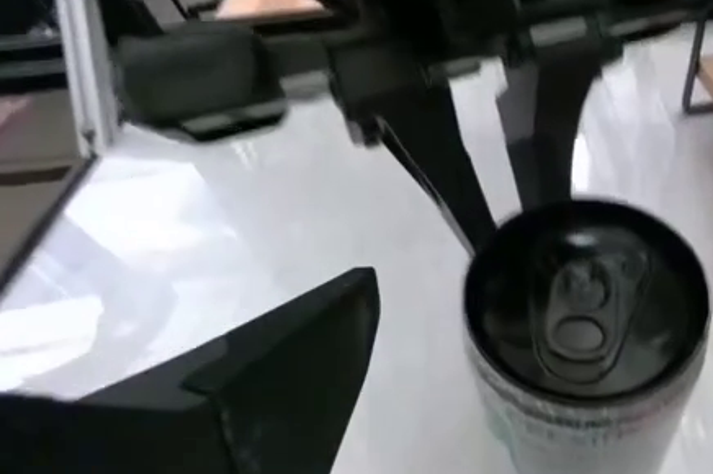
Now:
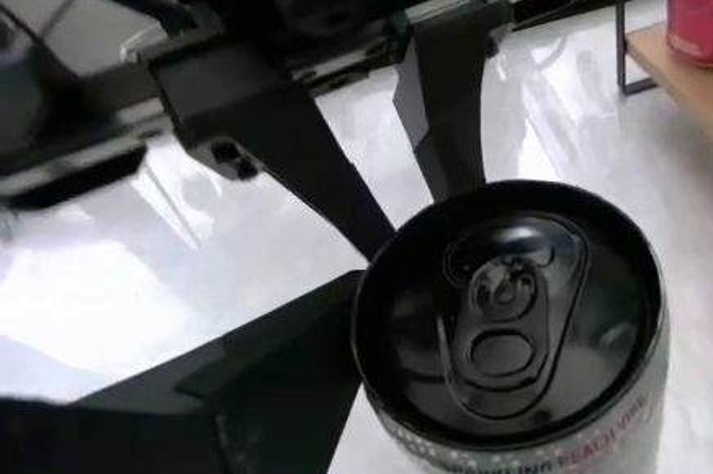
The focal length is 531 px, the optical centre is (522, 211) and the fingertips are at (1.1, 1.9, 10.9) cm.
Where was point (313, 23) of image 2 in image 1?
[466, 38]
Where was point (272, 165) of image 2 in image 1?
[406, 146]
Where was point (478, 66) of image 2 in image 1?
[583, 88]
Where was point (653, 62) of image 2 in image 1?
out of view
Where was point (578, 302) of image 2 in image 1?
[641, 306]
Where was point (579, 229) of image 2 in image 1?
[647, 247]
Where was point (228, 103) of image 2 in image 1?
[385, 91]
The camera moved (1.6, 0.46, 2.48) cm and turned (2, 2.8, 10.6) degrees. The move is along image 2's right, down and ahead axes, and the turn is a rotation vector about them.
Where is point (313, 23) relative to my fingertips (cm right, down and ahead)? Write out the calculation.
Same point in image 1: (466, 38)
Lens distortion: small
With the camera's turn undone = (466, 38) rotated by (-2, -2.8, -10.6) degrees = (411, 72)
Disparity in x = 411 - 313 = 98 px
Pixels from centre = 411 - 522 = -111 px
Depth = (focal length * move right - pixels from centre * move ahead) / disparity = (531 * 1.6 - (-111) * 2.48) / 98 = (849.6 - (-275.28)) / 98 = 1124.88 / 98 = 11.5 cm
Right of the camera = (x - centre x) * depth / focal length = (313 - 522) * 11.5 / 531 = -4.5 cm
Down from the camera = (y - centre y) * depth / focal length = (23 - 211) * 11.5 / 531 = -4.1 cm
Offset = (right, down, depth) - fingertips = (-4.5, -4.1, 11.5) - (1.1, 1.9, 10.9) = (-5.6, -6.0, 0.6) cm
Between the fingers? no
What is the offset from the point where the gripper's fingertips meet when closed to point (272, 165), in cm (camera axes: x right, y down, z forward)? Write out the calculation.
Same point in image 1: (406, 146)
Lens distortion: small
With the camera's turn undone = (406, 146) rotated by (-2, -2.8, -10.6) degrees = (371, 189)
Disparity in x = 371 - 272 = 99 px
Pixels from centre = 371 - 522 = -151 px
Depth = (focal length * move right - pixels from centre * move ahead) / disparity = (531 * 1.6 - (-151) * 2.48) / 99 = (849.6 - (-374.48)) / 99 = 1224.08 / 99 = 12.4 cm
Right of the camera = (x - centre x) * depth / focal length = (272 - 522) * 12.4 / 531 = -5.8 cm
Down from the camera = (y - centre y) * depth / focal length = (165 - 211) * 12.4 / 531 = -1.1 cm
Offset = (right, down, depth) - fingertips = (-5.8, -1.1, 12.4) - (1.1, 1.9, 10.9) = (-6.9, -3.0, 1.5) cm
Between the fingers? no
